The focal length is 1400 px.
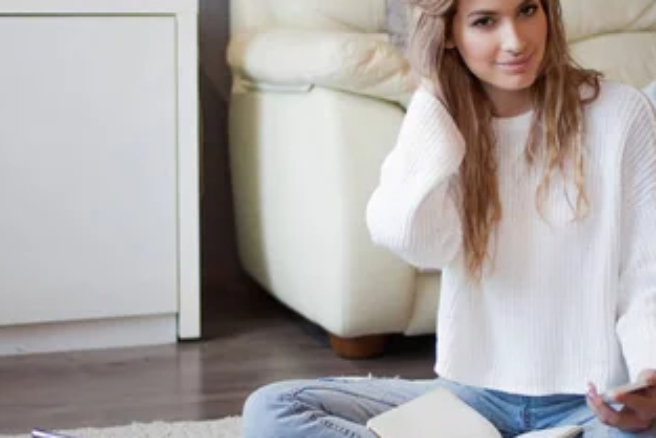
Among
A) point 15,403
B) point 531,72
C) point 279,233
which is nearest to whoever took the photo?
point 531,72

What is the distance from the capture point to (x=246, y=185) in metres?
3.25

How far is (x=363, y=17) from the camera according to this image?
328cm

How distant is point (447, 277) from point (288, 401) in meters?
0.26

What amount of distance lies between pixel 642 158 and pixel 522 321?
258mm

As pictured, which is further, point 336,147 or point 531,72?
point 336,147

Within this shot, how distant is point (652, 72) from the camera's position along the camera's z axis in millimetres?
3536

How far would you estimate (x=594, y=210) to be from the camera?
177cm

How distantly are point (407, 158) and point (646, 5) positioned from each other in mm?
2060

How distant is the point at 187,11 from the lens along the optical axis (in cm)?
290

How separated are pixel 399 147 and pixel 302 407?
1.17 feet

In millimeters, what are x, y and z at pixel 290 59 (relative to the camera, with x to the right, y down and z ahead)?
(-76, -320, 2827)

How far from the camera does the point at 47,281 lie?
2884mm

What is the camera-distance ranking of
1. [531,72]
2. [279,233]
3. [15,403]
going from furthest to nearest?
[279,233] → [15,403] → [531,72]

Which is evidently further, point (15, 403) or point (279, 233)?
point (279, 233)

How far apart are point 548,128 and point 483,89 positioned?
0.10 m

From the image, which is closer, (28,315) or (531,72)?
(531,72)

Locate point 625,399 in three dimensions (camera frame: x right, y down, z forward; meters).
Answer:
(0.33, 0.20, 1.56)

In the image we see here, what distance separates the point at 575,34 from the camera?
353 centimetres

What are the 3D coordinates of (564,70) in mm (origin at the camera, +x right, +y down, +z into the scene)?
(298, -187, 1762)

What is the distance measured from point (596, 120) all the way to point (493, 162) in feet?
0.46

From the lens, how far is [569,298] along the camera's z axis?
1.77m

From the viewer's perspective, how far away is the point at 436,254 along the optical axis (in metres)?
1.76
